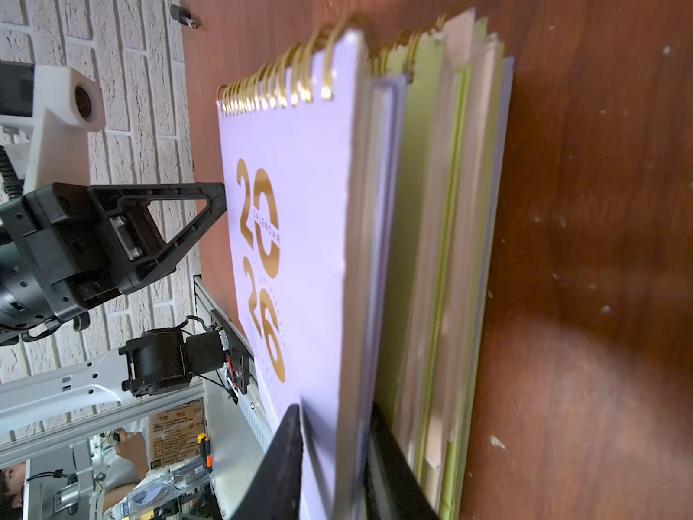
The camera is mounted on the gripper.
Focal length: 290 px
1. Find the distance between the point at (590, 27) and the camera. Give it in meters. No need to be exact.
0.09 meters or so.
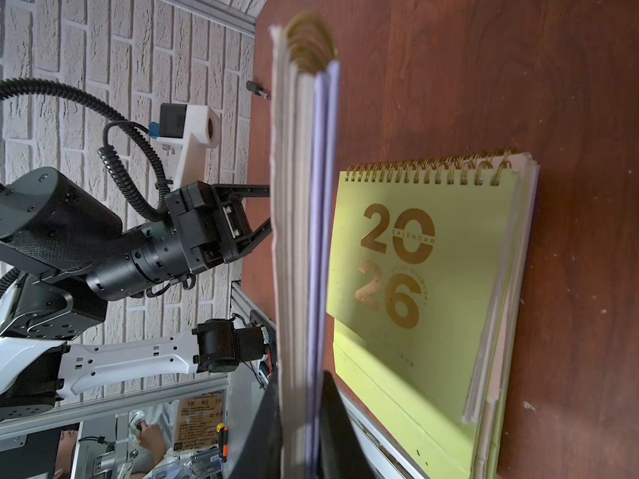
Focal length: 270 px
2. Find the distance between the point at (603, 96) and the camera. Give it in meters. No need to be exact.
0.16 meters or so.
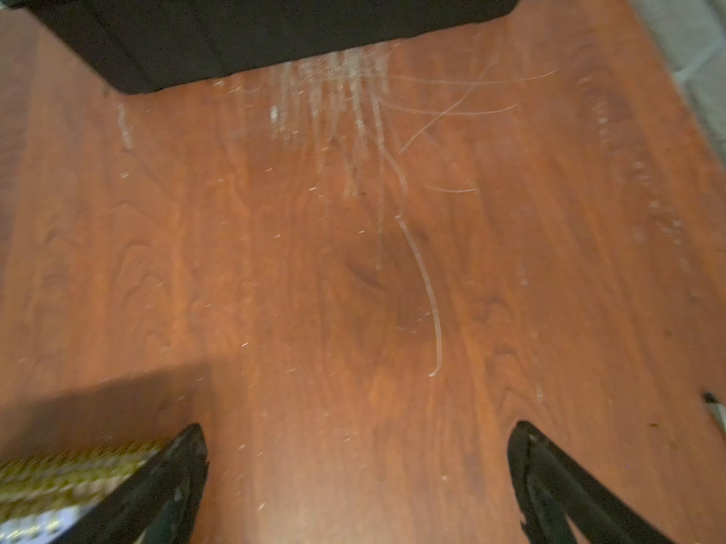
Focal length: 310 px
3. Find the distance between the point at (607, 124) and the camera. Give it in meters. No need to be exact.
0.26 meters or so.
